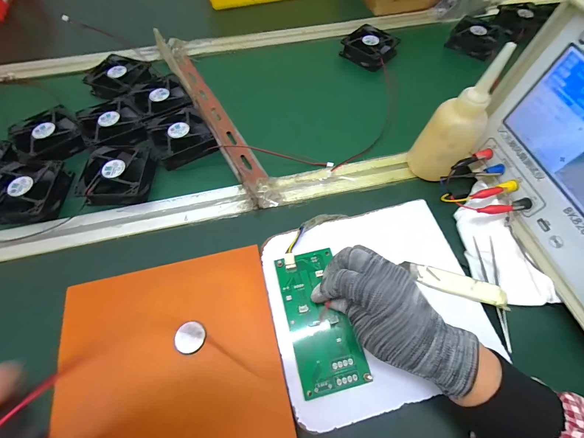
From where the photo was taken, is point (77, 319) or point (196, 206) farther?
point (196, 206)

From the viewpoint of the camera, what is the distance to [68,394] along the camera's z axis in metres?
0.243

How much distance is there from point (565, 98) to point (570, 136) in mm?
35

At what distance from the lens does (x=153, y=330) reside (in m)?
0.288

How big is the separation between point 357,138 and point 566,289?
36.7 centimetres

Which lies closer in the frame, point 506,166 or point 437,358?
point 437,358

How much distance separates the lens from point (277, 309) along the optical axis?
0.940ft

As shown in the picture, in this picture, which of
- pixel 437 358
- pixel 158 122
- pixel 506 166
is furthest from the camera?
pixel 158 122

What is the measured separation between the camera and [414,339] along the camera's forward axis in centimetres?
21.9

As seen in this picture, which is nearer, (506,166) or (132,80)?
(506,166)

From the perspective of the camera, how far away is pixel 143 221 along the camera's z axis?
0.356 m

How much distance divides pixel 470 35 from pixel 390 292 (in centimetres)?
55.0

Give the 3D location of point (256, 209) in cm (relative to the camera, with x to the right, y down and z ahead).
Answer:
(-4.5, -1.3, 35.9)

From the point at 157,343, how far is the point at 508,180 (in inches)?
16.91

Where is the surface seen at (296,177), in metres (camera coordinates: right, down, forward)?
(0.006, -0.058, 0.386)

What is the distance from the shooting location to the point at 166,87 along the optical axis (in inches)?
17.37

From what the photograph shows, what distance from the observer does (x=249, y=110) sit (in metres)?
0.468

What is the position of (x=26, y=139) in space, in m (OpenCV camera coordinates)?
(-0.363, -0.109, 0.383)

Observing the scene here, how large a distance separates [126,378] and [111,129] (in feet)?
1.070

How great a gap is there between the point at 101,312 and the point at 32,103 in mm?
430

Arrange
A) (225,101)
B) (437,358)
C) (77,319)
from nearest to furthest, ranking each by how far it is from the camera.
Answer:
(437,358) < (77,319) < (225,101)

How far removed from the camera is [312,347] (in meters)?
0.272

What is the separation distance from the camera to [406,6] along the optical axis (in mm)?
562
